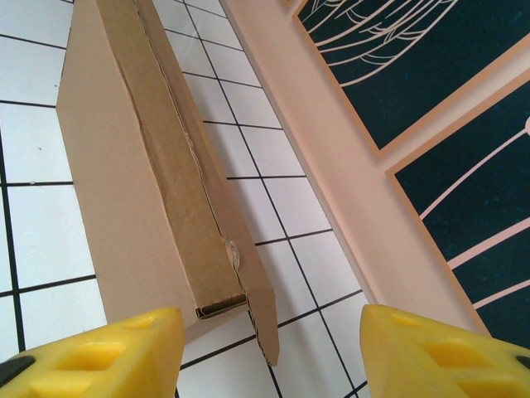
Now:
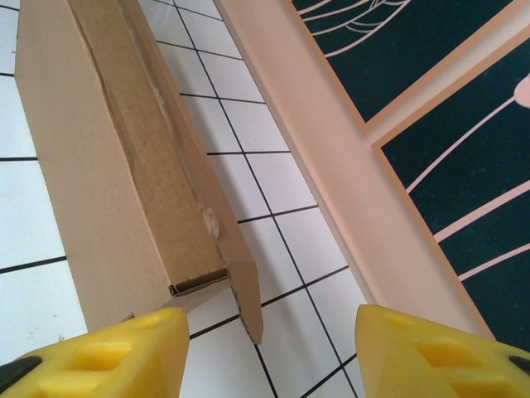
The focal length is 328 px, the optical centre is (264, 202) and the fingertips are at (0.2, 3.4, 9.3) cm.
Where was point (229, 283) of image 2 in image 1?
[247, 307]
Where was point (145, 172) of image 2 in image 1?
[175, 204]
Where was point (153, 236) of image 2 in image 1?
[182, 263]
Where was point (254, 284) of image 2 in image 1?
[271, 309]
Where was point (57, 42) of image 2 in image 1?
[100, 84]
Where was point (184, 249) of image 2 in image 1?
[209, 276]
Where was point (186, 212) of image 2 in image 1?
[212, 241]
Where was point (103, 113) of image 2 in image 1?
[141, 150]
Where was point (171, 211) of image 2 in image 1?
[198, 239]
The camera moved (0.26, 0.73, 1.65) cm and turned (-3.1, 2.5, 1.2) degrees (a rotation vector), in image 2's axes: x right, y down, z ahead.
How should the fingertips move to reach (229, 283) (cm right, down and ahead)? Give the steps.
Match in image 1: (247, 307)
Lens distortion: small
Corrected for the turn = (247, 307) rotated by (3.1, -2.5, -1.2) degrees = (235, 289)
Parallax in x = 235 - 229 = 6 px, too small to triangulate
Depth ≈ 17.1 cm
Right of the camera = (x - centre x) · depth / focal length = (229 - 264) · 17.1 / 328 = -1.8 cm
Down from the camera = (y - centre y) · depth / focal length = (283 - 202) · 17.1 / 328 = 4.2 cm
Offset = (right, down, depth) - fingertips = (-1.8, 4.2, 17.1) - (0.2, 3.4, 9.3) = (-2.0, 0.8, 7.8) cm
Would closing now pinch that exact spot? no
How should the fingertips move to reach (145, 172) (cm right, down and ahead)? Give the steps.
Match in image 1: (175, 204)
Lens distortion: small
Corrected for the turn = (175, 204) rotated by (3.1, -2.5, -1.2) degrees = (159, 188)
Parallax in y = 188 - 172 = 16 px
Pixels from centre = 188 - 202 = -14 px
Depth = (focal length · move down - pixels from centre · move ahead) / parallax = (328 · 0.73 - (-14) · 1.65) / 16 = (239.44 - (-23.1)) / 16 = 262.54 / 16 = 16.4 cm
Right of the camera = (x - centre x) · depth / focal length = (145 - 264) · 16.4 / 328 = -5.9 cm
Down from the camera = (y - centre y) · depth / focal length = (172 - 202) · 16.4 / 328 = -1.5 cm
Offset = (right, down, depth) - fingertips = (-5.9, -1.5, 16.4) - (0.2, 3.4, 9.3) = (-6.1, -4.9, 7.1) cm
Would closing now pinch that exact spot? no
